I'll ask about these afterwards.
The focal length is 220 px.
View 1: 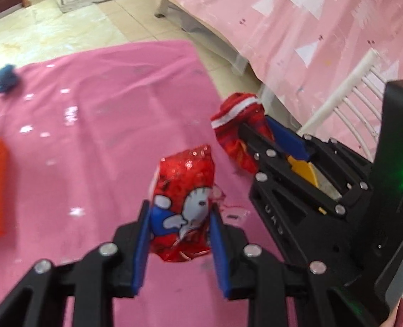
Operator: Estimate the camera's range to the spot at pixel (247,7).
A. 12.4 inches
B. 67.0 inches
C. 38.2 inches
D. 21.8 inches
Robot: C.
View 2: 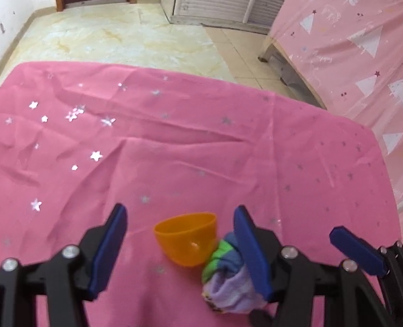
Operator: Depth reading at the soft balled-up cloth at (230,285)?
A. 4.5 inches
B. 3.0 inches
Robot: A.
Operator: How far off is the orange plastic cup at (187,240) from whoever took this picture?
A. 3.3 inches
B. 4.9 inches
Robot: B.
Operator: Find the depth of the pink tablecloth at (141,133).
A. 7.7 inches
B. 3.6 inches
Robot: A.
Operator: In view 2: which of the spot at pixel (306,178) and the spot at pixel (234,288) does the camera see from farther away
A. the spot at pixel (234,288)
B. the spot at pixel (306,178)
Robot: B.
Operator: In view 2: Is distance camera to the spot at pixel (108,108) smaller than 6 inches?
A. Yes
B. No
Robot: B.
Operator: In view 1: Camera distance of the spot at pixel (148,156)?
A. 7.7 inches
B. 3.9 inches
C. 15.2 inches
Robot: A.
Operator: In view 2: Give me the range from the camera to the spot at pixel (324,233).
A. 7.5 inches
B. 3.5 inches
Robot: A.
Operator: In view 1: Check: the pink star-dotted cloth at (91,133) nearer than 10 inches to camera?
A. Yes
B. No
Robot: A.
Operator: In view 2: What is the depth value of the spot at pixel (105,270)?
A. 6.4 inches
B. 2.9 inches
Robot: B.
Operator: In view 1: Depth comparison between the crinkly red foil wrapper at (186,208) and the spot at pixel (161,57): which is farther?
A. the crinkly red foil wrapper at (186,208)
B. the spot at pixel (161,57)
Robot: B.
